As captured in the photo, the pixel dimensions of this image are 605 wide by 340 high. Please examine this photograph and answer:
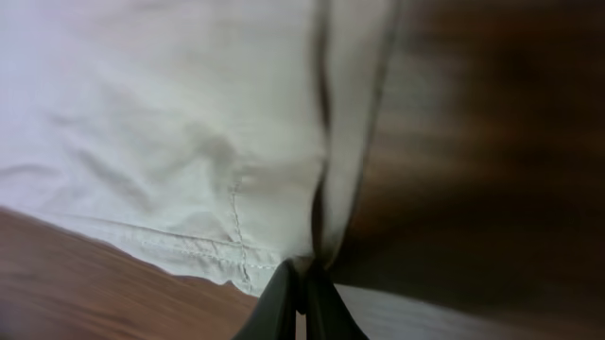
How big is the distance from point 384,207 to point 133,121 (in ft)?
0.338

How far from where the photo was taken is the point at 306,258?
10.5 cm

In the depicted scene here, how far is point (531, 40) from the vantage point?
6.2 centimetres

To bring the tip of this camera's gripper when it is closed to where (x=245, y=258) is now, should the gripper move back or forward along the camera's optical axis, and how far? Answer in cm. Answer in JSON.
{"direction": "forward", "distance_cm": 2.5}

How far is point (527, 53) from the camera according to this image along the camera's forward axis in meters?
0.063

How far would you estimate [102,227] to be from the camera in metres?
0.161

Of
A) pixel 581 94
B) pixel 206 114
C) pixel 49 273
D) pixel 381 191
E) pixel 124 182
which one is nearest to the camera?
pixel 581 94

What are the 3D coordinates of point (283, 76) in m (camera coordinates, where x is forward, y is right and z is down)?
(0.089, -0.005, -0.027)

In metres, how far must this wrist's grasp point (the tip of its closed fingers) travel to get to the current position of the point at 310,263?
0.011

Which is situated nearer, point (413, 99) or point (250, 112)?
point (413, 99)

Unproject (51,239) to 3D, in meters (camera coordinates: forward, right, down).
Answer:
(0.192, -0.157, 0.045)

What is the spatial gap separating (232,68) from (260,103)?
0.014 m

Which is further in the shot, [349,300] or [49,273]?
[49,273]

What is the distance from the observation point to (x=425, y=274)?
0.085m

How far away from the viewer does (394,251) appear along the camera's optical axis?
0.087 metres

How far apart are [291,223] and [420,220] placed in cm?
4.2

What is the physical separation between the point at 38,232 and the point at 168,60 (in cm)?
17.3

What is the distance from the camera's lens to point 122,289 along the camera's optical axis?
17.4 centimetres

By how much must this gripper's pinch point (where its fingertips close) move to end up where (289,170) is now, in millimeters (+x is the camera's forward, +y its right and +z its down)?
(4, -3, -34)

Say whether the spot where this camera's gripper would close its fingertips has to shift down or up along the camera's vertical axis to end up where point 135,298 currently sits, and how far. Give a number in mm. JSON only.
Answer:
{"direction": "down", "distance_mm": 38}

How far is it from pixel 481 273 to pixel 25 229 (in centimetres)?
26.1

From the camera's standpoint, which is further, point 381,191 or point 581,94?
point 381,191

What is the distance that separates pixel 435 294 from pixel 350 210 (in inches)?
1.31

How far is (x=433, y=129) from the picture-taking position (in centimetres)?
7.4

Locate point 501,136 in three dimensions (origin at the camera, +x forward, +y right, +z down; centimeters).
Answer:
(6.9, 4.6, -0.7)

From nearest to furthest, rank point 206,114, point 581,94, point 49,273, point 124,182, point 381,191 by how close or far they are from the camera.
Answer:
1. point 581,94
2. point 381,191
3. point 206,114
4. point 124,182
5. point 49,273

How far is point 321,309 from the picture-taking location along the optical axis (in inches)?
2.53
